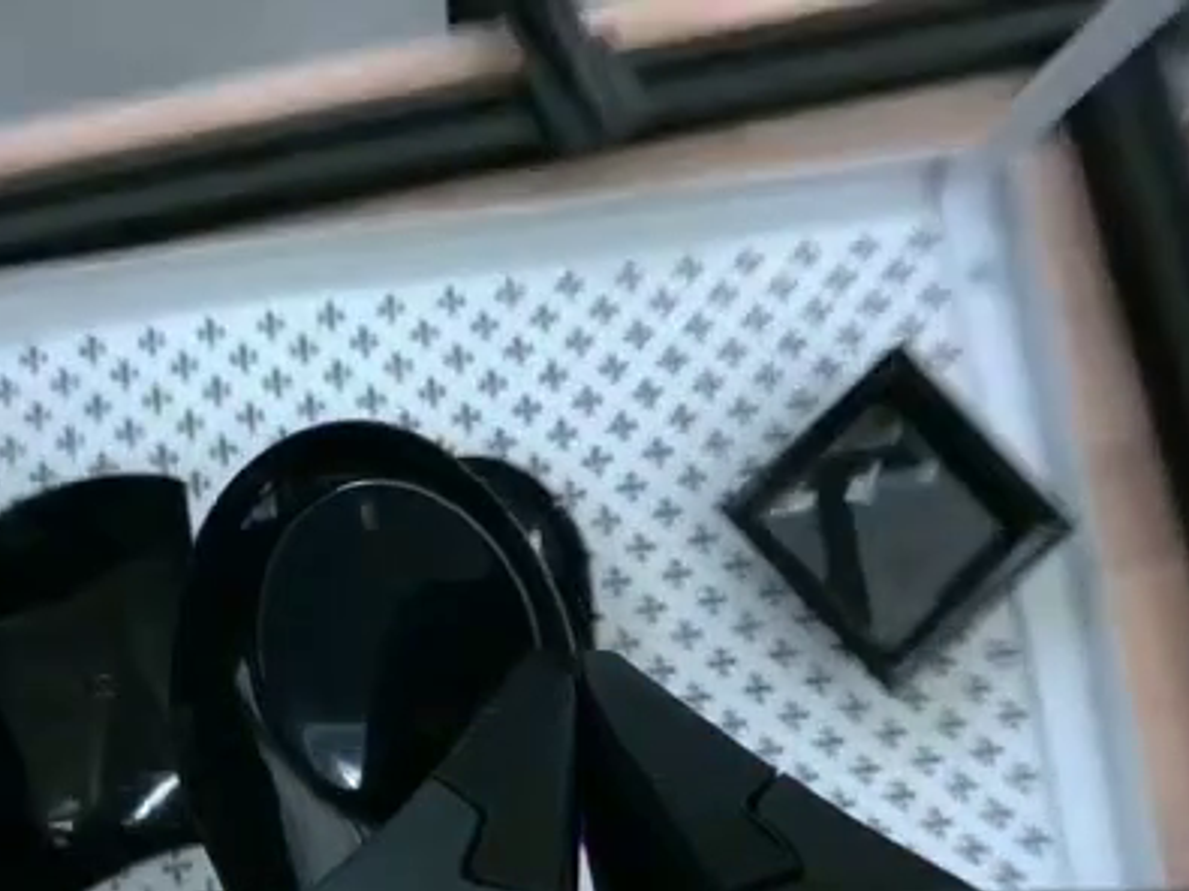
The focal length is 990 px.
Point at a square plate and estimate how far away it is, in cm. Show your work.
Location: (889, 513)
Edge pixels: (809, 427), (982, 612)
Apparent size = sqrt((982 - 809)^2 + (612 - 427)^2) = 253 px
Actual size ≈ 6.1 cm
Depth = focal length * actual size / apparent size = 990 * 6.1 / 253 = 23.9 cm
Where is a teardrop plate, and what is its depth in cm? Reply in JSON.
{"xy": [341, 615], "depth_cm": 13.7}
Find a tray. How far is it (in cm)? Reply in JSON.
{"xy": [748, 362], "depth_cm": 26.1}
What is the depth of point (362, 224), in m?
0.259
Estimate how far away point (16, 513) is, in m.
0.221
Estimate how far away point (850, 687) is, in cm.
25.1
